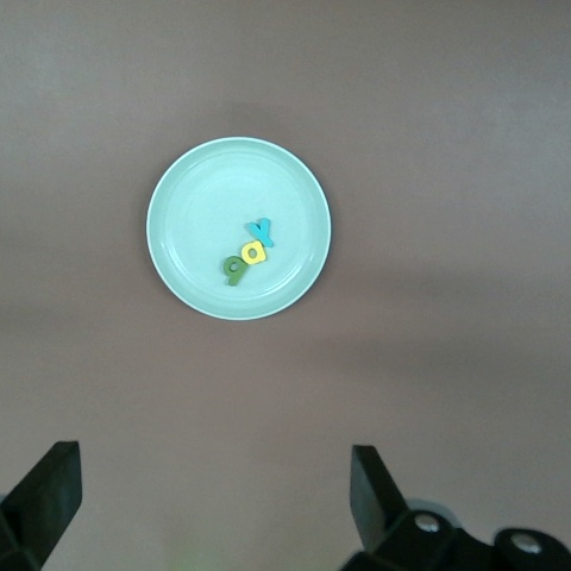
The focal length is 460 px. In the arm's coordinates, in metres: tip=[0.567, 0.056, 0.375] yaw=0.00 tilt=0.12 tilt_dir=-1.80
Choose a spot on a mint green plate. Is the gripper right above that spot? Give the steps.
Mint green plate: pixel (236, 181)
Spot straight below the gripper: (246, 264)
Offset right in the image: about -0.009 m
Offset up in the image: about 0.092 m
Image right, in the arm's axes = (cos(yaw), sin(yaw)) = (cos(0.00), sin(0.00)) = (1.000, 0.000)
Image up, in the arm's axes = (-sin(yaw), cos(yaw)) = (0.000, 1.000)
Move = offset right * image right + offset up * image up = -0.009 * (1.000, 0.000) + 0.092 * (0.000, 1.000) = (-0.009, 0.092) m
Target = tip + move = (0.567, 0.056) + (-0.009, 0.092) = (0.558, 0.148) m
Distance to move = sqrt((-0.009)^2 + 0.092^2) = 0.092 m
Lined up (within 0.02 m)? 0.092 >= 0.02, so no
